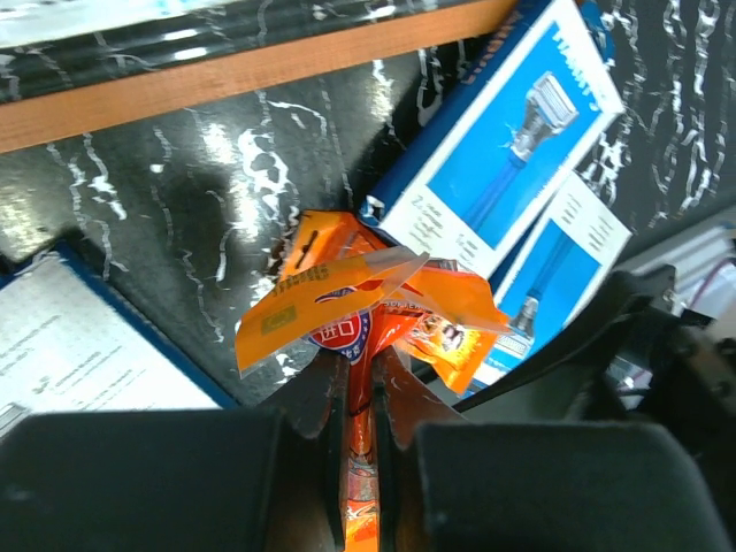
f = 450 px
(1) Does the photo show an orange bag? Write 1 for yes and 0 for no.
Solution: 1
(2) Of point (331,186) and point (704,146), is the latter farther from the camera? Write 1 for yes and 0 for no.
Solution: 1
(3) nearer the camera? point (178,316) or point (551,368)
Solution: point (551,368)
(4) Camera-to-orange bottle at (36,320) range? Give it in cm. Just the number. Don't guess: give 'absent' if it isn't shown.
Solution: absent
